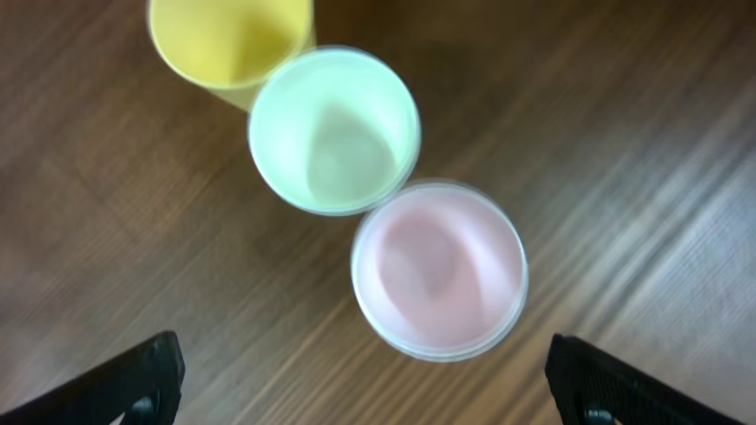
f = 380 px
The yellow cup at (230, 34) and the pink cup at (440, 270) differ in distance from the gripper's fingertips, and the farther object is the yellow cup.
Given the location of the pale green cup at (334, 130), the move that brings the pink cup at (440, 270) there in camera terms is 6.8 cm left, 9.2 cm up and 0.7 cm forward.
